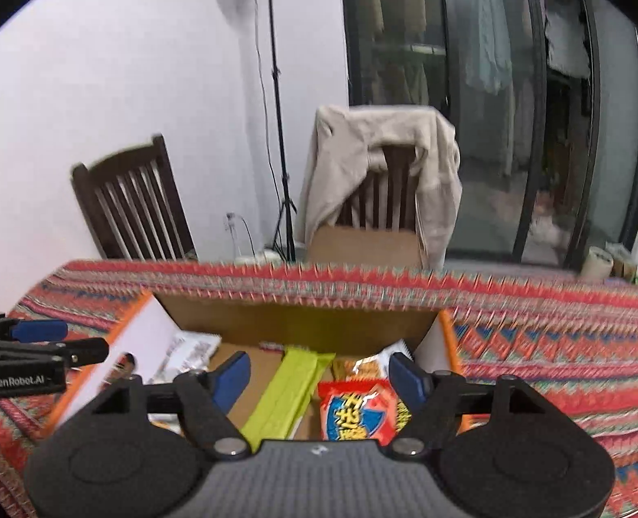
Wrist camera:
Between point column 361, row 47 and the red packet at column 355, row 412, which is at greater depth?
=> point column 361, row 47
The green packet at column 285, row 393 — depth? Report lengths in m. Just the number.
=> 0.255
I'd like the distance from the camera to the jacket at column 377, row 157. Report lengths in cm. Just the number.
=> 100.2
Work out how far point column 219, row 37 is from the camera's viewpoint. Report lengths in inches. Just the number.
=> 47.4
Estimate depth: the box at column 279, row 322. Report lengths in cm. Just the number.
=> 31.1
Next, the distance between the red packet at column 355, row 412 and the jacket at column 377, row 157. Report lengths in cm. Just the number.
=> 93.4
